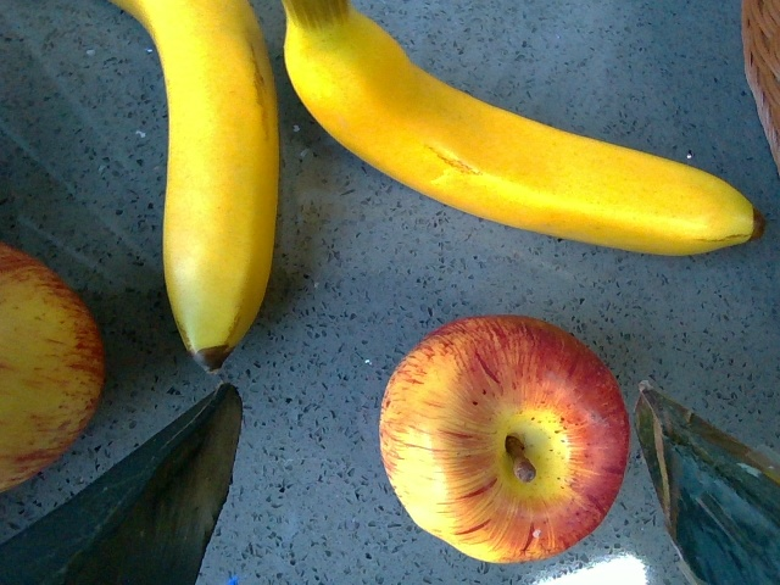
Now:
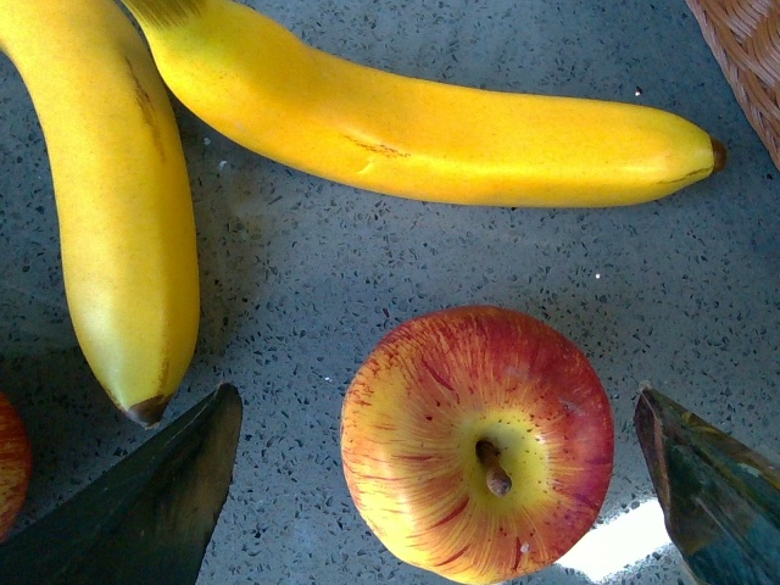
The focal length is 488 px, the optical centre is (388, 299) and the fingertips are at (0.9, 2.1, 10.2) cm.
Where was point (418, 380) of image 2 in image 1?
[470, 369]
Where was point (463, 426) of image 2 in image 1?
[502, 416]
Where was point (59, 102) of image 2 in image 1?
[188, 73]
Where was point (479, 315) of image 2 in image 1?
[529, 324]
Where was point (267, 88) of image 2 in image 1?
[376, 93]
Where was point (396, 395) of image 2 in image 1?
[448, 378]
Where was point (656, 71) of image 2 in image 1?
[709, 139]
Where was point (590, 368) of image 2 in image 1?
[618, 388]
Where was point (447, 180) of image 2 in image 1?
[509, 203]
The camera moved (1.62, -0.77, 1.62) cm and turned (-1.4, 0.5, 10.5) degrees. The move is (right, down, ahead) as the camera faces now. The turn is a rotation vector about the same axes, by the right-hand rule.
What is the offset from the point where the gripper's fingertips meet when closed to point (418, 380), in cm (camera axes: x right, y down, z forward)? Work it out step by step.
In image 1: (470, 369)
Lens distortion: small
With the camera's turn undone = (470, 369) rotated by (1.4, -0.5, -10.5) degrees = (476, 341)
Parallax in x = 476 - 418 = 58 px
Pixels from centre = 476 - 388 = 88 px
Depth = (focal length * move right - pixels from centre * move ahead) / parallax = (488 * 1.62 - 88 * 1.62) / 58 = (790.56 - 142.56) / 58 = 648 / 58 = 11.2 cm
Right of the camera = (x - centre x) * depth / focal length = (418 - 388) * 11.2 / 488 = 0.7 cm
Down from the camera = (y - centre y) * depth / focal length = (380 - 299) * 11.2 / 488 = 1.9 cm
Offset = (right, down, depth) - fingertips = (0.7, 1.9, 11.2) - (0.9, 2.1, 10.2) = (-0.2, -0.2, 1.0) cm
Would the fingertips close on that exact spot? maybe
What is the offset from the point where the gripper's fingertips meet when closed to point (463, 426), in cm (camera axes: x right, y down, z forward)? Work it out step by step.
In image 1: (502, 416)
Lens distortion: small
With the camera's turn undone = (502, 416) rotated by (1.4, -0.5, -10.5) degrees = (515, 381)
Parallax in x = 515 - 463 = 52 px
Pixels from centre = 515 - 388 = 127 px
Depth = (focal length * move right - pixels from centre * move ahead) / parallax = (488 * 1.62 - 127 * 1.62) / 52 = (790.56 - 205.74) / 52 = 584.82 / 52 = 11.2 cm
Right of the camera = (x - centre x) * depth / focal length = (463 - 388) * 11.2 / 488 = 1.7 cm
Down from the camera = (y - centre y) * depth / focal length = (426 - 299) * 11.2 / 488 = 2.9 cm
Offset = (right, down, depth) - fingertips = (1.7, 2.9, 11.2) - (0.9, 2.1, 10.2) = (0.8, 0.8, 1.0) cm
Would the fingertips close on that exact spot? maybe
